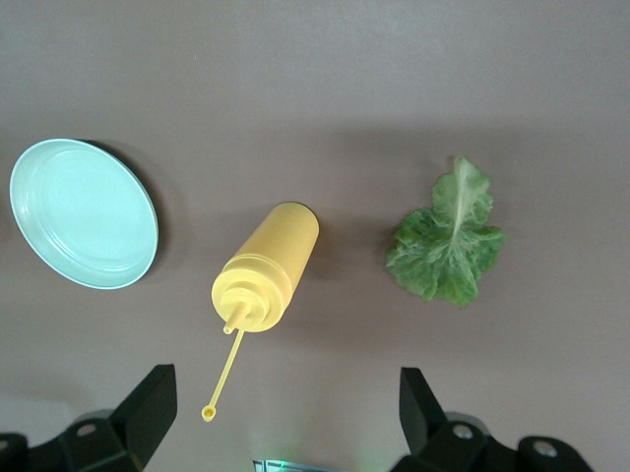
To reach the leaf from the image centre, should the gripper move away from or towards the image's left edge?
away from
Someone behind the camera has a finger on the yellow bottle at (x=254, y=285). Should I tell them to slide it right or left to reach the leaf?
right
